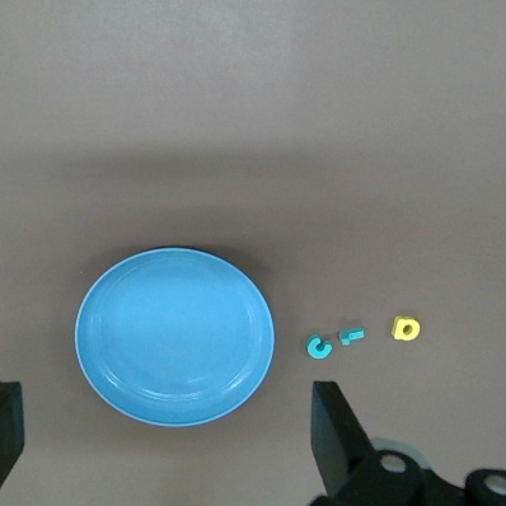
- jaw tips to the blue plate at [174, 333] forward along the gripper's axis: 33.8 centimetres
